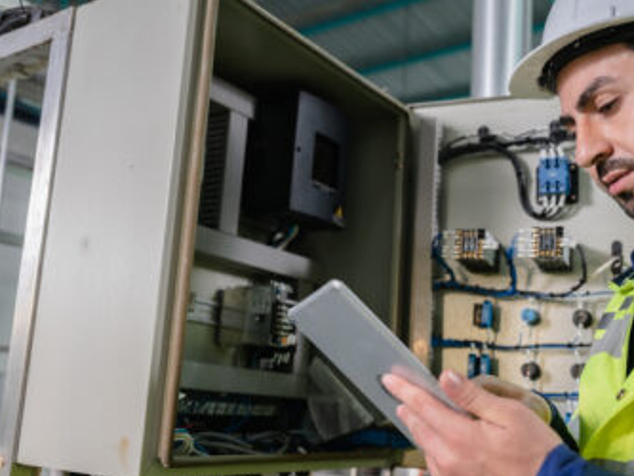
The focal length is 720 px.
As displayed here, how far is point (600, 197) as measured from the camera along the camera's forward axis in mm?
1566

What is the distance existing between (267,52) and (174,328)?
685 mm

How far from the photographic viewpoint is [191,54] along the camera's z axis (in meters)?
1.10

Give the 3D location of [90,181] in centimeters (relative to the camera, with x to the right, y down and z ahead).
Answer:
(-35, -9, 115)

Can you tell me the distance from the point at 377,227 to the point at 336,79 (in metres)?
0.36

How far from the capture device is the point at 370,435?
1.45 metres

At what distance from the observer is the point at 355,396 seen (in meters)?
1.39

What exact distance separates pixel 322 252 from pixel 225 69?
1.63 feet

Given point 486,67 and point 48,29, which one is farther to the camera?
point 486,67

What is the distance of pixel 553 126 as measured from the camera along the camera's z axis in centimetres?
163

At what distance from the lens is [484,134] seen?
1714 mm

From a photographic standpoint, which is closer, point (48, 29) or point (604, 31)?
point (604, 31)

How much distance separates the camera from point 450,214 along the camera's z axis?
173 cm

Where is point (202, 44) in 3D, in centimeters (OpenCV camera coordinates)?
(-17, -29, 111)

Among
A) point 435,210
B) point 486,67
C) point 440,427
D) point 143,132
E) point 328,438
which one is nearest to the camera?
point 440,427

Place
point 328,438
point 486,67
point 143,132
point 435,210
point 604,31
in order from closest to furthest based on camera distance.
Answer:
1. point 604,31
2. point 143,132
3. point 328,438
4. point 435,210
5. point 486,67

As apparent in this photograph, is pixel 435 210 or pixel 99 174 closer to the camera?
pixel 99 174

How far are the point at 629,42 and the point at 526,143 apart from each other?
2.60 ft

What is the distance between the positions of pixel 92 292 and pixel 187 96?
1.07 feet

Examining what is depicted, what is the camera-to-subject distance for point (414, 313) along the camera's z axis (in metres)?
1.64

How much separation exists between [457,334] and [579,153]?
2.73ft

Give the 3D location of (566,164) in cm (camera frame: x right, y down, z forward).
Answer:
(56, -16, 160)

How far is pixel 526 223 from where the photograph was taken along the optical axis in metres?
1.65
